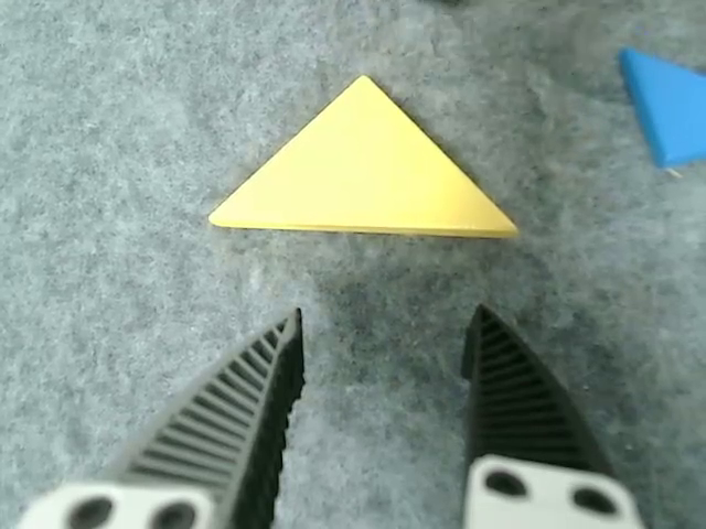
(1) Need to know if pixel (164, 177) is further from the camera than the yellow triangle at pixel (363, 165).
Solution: yes
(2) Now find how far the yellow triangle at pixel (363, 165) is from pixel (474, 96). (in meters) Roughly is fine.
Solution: ~0.04 meters
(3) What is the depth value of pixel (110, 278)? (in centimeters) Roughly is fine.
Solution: ~16 centimeters
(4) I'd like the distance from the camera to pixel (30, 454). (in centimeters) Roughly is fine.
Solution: ~16 centimeters
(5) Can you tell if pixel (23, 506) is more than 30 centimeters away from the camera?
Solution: no
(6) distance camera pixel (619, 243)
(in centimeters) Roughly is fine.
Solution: ~12 centimeters
